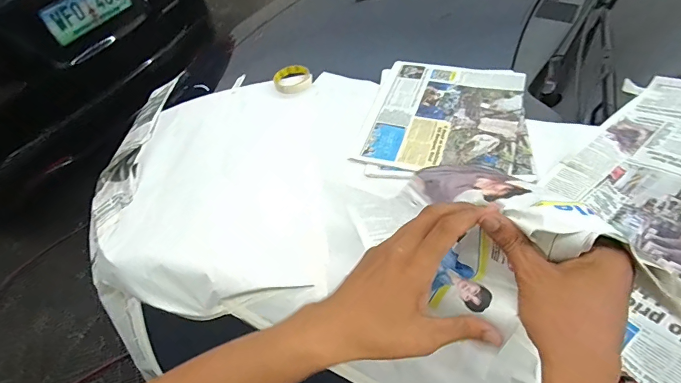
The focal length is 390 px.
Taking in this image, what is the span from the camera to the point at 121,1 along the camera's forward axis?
1.789 metres

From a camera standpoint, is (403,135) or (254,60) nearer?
(403,135)

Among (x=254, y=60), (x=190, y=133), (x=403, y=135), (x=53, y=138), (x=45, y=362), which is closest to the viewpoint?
(x=403, y=135)

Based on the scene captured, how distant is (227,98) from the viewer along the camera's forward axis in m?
0.909

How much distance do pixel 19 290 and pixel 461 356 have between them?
1968mm

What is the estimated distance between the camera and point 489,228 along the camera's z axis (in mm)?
321

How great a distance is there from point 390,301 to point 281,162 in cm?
47.2

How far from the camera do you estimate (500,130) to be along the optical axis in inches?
27.94

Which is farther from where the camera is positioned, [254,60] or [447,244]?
[254,60]

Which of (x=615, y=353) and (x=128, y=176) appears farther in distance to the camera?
(x=128, y=176)

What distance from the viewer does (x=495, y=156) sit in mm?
670

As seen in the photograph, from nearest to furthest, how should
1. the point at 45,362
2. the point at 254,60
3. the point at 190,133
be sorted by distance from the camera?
the point at 190,133 < the point at 254,60 < the point at 45,362

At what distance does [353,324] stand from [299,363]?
0.058m

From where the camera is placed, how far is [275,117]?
32.85 inches

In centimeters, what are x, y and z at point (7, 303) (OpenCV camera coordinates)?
(-140.7, 47.5, 163.9)

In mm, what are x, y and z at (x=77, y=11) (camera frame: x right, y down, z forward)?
(-1108, -760, 1635)

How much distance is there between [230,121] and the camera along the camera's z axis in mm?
846

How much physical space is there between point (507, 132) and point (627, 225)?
23.9 cm

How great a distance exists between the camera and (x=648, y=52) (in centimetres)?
172.2

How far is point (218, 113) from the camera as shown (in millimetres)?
879

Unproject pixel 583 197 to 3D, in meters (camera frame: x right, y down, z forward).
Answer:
(0.370, 0.008, 0.591)

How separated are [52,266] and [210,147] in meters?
1.460

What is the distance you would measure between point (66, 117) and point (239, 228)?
1.677m
